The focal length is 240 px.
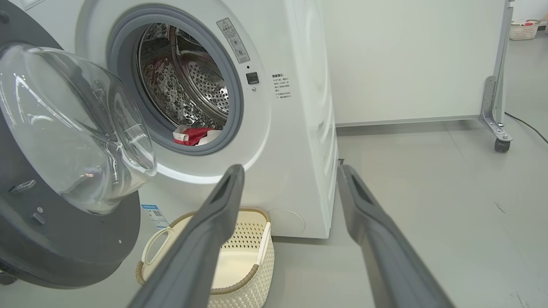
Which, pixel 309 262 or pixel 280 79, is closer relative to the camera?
pixel 280 79

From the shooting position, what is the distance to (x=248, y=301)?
42.6cm

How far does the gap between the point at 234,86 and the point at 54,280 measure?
0.339 m

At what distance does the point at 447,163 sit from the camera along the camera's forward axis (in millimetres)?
707

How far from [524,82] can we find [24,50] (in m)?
1.645

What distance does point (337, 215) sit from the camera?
2.097 feet

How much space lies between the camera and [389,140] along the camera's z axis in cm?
89.2

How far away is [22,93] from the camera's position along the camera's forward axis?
0.246m

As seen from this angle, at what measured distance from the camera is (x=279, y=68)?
0.365 m

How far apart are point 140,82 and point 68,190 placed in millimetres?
353

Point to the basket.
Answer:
[242, 277]

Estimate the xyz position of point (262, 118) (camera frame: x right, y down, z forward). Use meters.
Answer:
(-0.022, -0.065, 0.435)

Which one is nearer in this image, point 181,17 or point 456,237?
point 181,17

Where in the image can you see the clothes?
(194, 135)

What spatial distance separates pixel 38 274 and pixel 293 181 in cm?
37.4

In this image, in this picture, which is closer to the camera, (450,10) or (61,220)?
(61,220)

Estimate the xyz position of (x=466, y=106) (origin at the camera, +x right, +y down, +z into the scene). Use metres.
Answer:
(0.677, -0.167, 0.811)

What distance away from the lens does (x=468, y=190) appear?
1.965ft

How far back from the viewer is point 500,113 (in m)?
0.782
